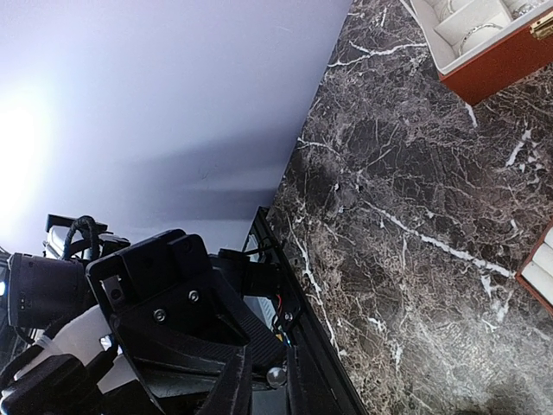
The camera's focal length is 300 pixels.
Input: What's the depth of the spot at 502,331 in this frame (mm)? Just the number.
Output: 174
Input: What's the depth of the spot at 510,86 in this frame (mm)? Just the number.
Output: 196
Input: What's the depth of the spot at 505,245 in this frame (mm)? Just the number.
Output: 191
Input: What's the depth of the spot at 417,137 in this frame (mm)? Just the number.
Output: 305
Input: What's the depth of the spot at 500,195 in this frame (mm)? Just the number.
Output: 202
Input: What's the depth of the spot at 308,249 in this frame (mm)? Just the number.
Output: 475
